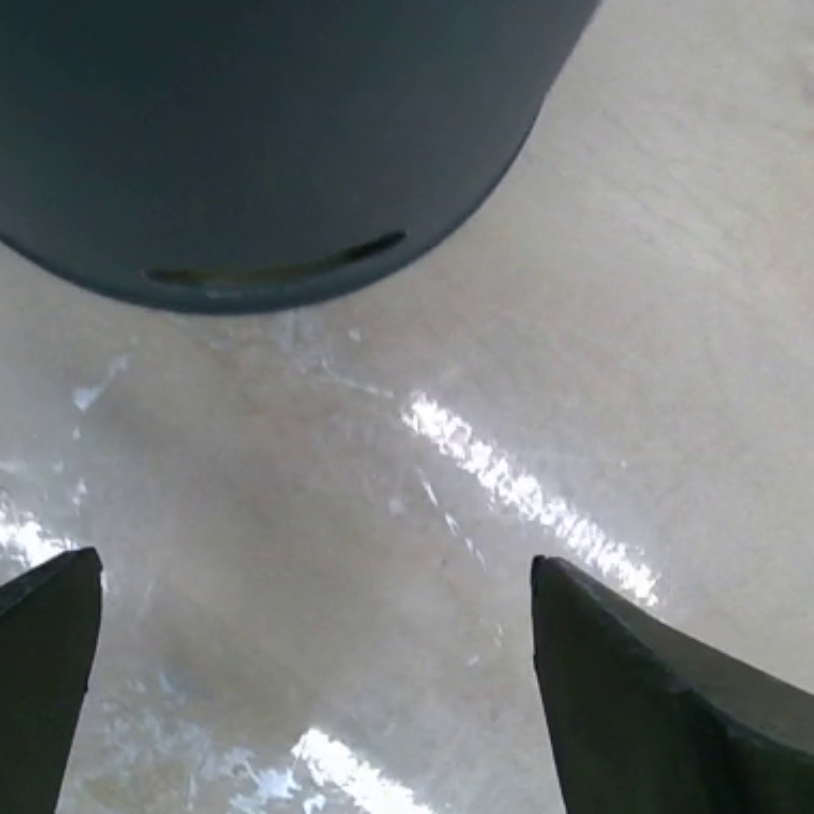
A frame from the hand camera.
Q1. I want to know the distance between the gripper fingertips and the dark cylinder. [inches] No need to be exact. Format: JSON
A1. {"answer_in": 3}

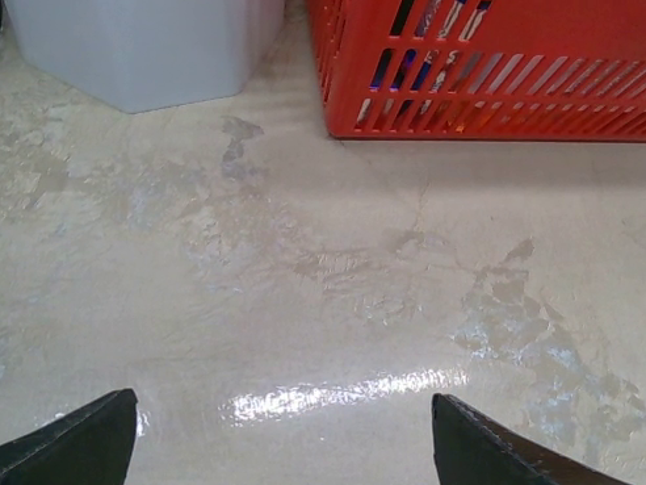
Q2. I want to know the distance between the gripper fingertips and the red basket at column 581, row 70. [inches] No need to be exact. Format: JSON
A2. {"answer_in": 13}

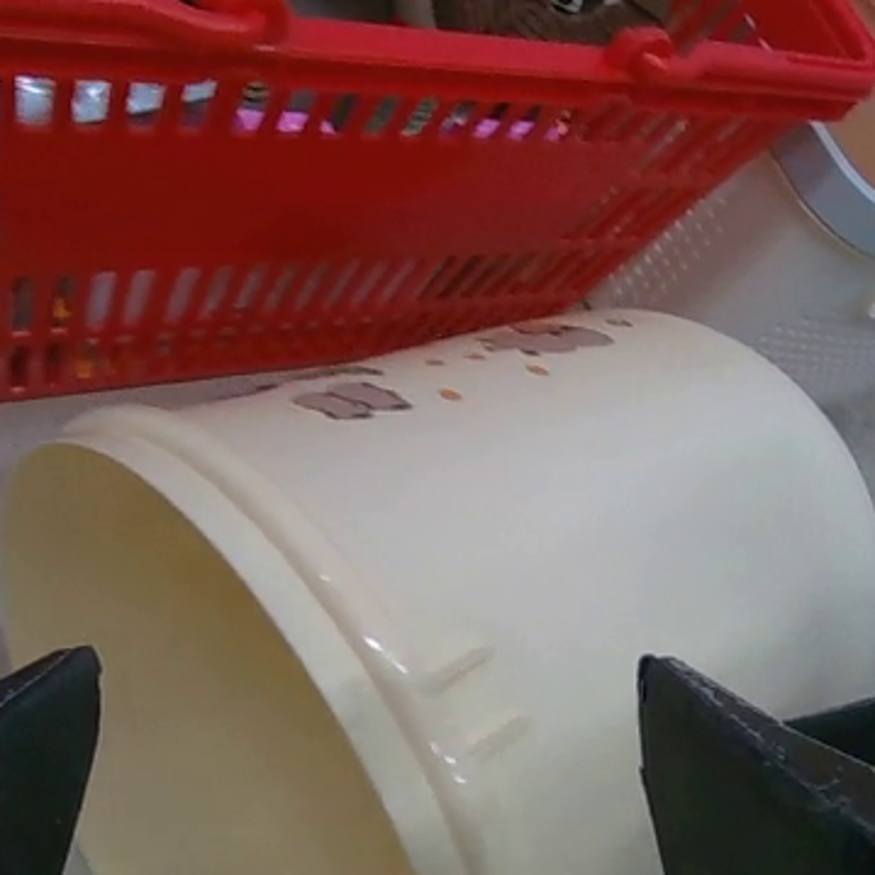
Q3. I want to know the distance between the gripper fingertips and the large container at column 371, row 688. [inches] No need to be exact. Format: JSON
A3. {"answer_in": 1}

